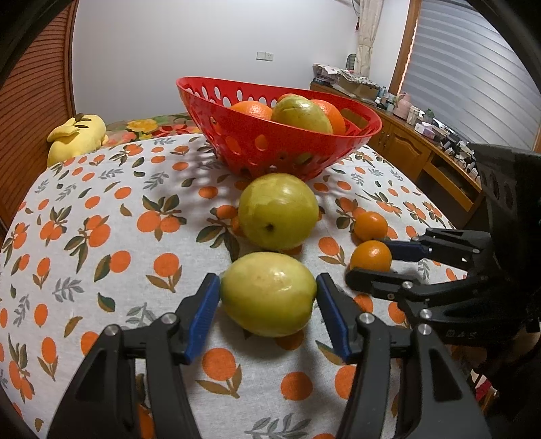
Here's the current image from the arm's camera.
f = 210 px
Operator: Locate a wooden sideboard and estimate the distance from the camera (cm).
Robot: 405,148, 116.0 cm
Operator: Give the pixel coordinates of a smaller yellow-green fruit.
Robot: 268,293
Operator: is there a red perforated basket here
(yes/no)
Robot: Yes
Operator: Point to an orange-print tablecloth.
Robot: 101,270
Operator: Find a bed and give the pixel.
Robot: Not found
